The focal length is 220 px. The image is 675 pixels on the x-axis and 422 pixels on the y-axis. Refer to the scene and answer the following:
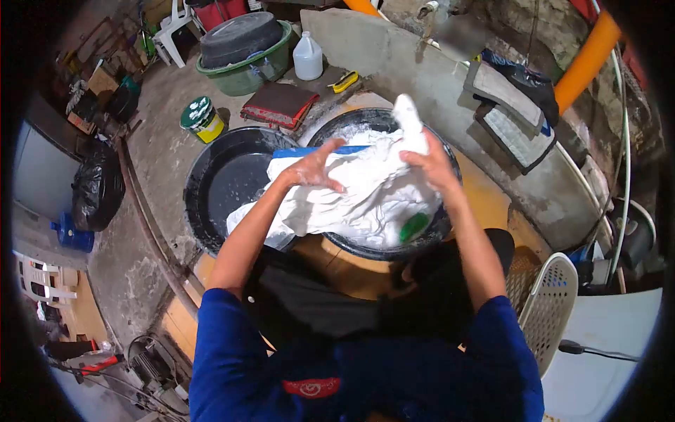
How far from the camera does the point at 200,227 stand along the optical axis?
66.8cm

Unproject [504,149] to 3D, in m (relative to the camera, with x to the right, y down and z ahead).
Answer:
(0.633, -0.238, 0.648)

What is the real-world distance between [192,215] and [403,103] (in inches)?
30.50

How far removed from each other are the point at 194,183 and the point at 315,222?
518 millimetres

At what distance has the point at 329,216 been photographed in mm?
578

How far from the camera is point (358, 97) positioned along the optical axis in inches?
39.30

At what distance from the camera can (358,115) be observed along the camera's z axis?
71.5 cm

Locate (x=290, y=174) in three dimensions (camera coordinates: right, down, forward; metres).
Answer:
(-0.093, -0.063, 0.372)

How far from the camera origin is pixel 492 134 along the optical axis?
0.637 meters

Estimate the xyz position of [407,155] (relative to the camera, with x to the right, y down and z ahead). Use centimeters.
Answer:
(11.0, -9.4, 35.0)

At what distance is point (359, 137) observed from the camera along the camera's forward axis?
2.464ft

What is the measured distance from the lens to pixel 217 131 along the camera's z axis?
0.808 m

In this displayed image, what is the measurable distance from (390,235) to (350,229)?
0.508ft

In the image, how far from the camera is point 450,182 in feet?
1.112

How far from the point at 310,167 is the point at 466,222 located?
0.300 m

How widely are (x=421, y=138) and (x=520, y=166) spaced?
64.1 centimetres

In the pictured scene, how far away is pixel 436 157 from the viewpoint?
0.345 meters
